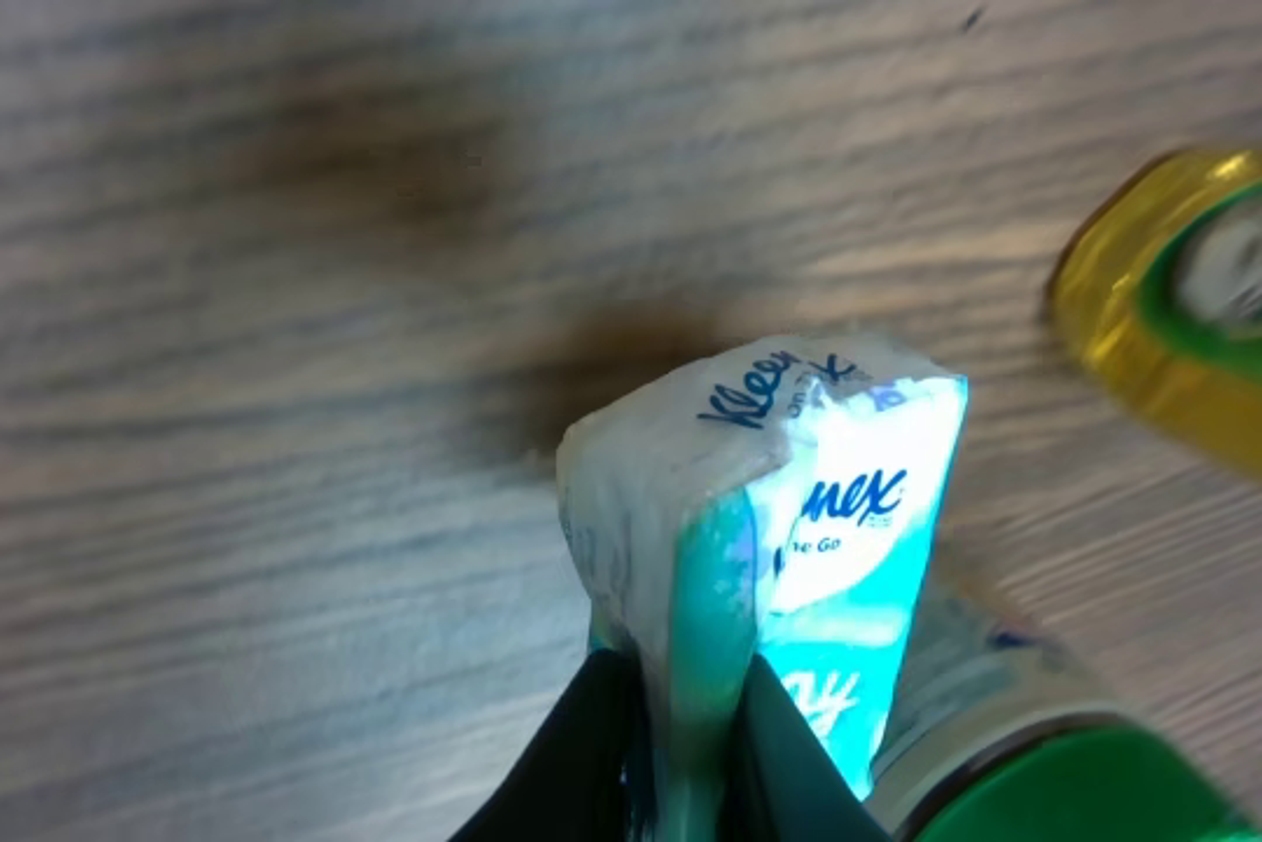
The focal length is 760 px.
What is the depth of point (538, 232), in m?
0.129
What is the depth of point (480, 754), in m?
0.169
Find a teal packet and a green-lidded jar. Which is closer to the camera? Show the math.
Teal packet: pixel (753, 478), depth ≈ 7.5 cm
Green-lidded jar: pixel (1020, 761), depth ≈ 12.1 cm
Depths: 7.5 < 12.1
Closer: teal packet
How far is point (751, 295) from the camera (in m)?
0.145
